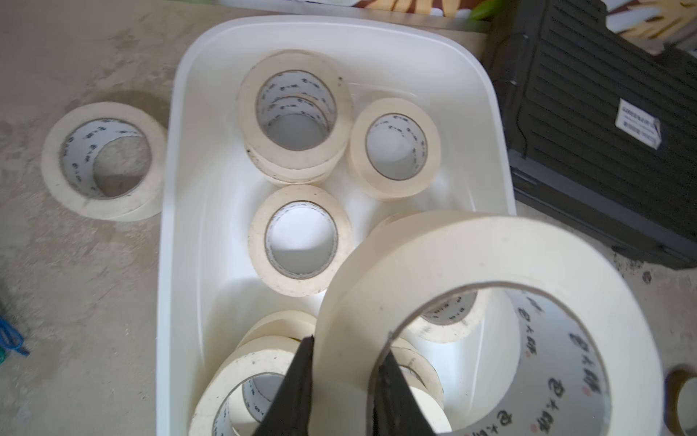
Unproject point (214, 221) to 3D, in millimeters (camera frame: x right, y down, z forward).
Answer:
(-141, 8, 263)

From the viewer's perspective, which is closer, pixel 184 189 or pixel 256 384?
pixel 184 189

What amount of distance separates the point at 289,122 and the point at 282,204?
4.39 inches

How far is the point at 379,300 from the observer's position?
71mm

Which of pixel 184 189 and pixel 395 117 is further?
pixel 395 117

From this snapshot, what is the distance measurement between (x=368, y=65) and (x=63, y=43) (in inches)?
14.28

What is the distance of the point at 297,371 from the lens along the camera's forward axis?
0.247 ft

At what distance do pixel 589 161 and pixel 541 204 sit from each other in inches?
2.62

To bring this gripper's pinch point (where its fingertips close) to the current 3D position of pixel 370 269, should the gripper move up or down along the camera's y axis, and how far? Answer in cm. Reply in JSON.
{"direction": "up", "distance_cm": 3.5}

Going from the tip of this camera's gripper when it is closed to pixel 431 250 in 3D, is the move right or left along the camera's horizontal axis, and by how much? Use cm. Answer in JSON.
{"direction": "right", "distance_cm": 2.5}

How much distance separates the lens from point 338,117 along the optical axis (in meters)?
0.249

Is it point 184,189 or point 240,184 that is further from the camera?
point 240,184

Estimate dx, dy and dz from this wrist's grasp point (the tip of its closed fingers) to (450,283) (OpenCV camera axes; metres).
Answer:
(0.031, -0.031, -0.023)

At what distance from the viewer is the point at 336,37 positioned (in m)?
0.258

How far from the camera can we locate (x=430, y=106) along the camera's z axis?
0.335 m

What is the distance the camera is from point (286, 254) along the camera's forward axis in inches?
11.65

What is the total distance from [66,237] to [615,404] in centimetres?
43.0

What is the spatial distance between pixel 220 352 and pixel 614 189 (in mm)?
491

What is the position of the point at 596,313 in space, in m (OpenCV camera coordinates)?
(0.077, 0.029, 0.075)

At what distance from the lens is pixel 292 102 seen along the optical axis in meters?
0.291

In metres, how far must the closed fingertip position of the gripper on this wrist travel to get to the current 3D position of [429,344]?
0.264

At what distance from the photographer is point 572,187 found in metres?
0.292

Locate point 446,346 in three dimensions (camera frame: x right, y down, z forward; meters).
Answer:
(0.130, 0.159, 0.314)

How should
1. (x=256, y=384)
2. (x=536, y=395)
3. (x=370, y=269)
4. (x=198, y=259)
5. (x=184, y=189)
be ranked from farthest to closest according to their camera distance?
(x=256, y=384), (x=198, y=259), (x=184, y=189), (x=536, y=395), (x=370, y=269)

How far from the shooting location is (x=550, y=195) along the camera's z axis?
30.4 centimetres

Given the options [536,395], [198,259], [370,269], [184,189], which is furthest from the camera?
[198,259]

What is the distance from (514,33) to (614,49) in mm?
145
